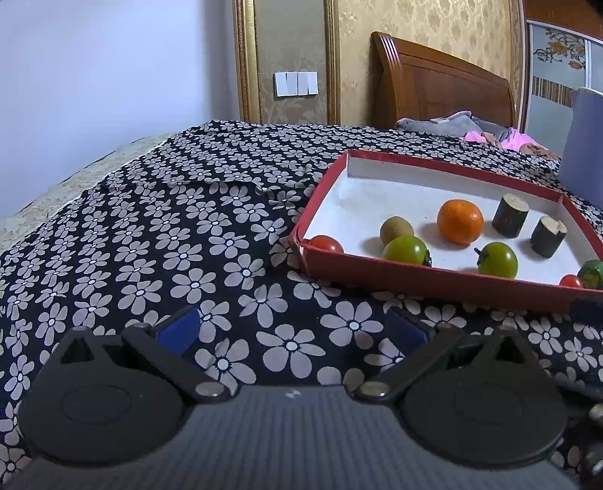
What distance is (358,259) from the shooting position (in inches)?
6.64

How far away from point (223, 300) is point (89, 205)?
0.30 meters

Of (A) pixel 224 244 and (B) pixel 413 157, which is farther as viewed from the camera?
(B) pixel 413 157

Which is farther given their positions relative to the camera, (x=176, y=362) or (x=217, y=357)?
(x=217, y=357)

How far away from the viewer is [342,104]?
42.25 inches

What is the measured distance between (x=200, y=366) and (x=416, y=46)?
1.54m

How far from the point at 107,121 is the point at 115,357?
2.987ft

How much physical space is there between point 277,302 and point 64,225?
313 mm

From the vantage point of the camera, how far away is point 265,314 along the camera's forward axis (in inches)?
6.66

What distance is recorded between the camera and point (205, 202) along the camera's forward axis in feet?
1.01

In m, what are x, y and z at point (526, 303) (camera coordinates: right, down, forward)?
(0.170, 0.046, 0.147)

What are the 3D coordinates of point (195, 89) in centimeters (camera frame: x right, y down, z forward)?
(-33.2, -51.4, 81.8)

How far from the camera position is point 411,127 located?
1.03m

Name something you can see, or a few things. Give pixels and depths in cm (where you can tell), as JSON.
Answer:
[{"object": "red tray", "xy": [377, 270], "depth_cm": 16.9}, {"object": "black floral cloth", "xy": [158, 241], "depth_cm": 24.8}, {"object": "blue jug", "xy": [584, 143]}, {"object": "kiwi", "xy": [397, 230]}]

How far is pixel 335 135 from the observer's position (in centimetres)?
54.2

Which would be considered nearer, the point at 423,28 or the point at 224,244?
the point at 224,244

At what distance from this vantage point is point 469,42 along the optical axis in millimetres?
1270

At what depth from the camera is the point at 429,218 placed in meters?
0.26
